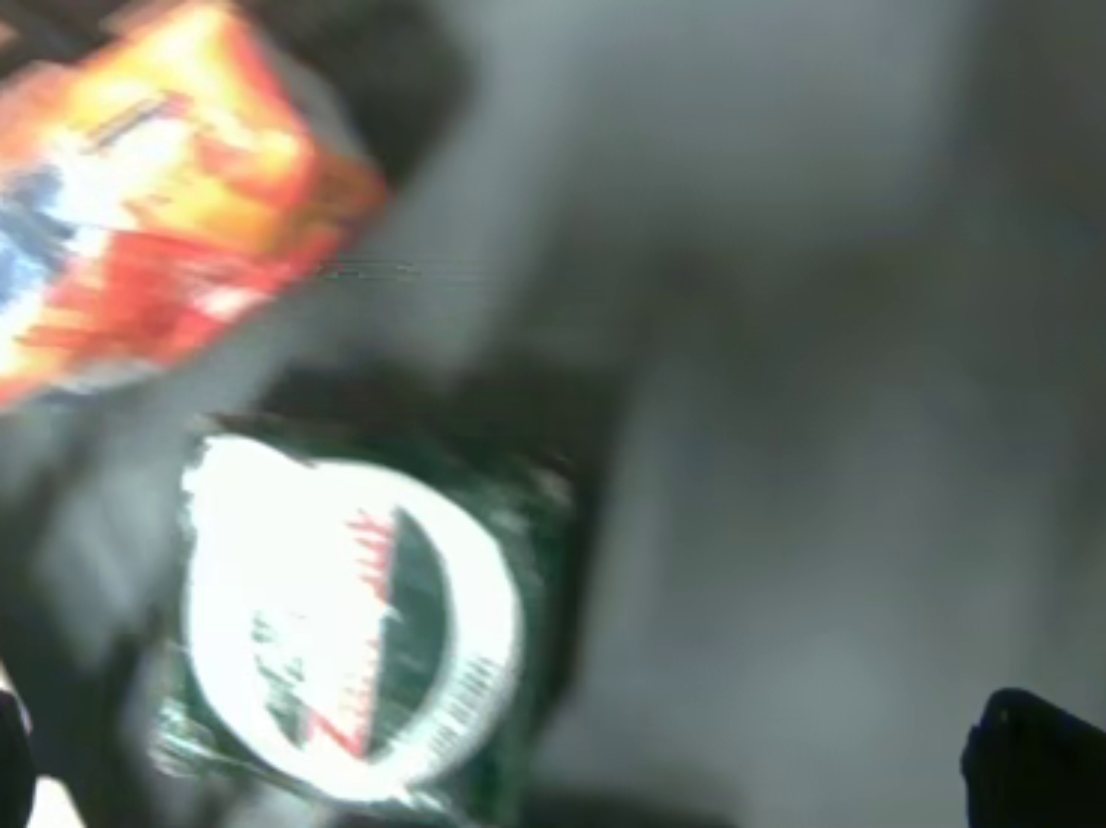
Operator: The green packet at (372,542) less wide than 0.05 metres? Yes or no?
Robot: no
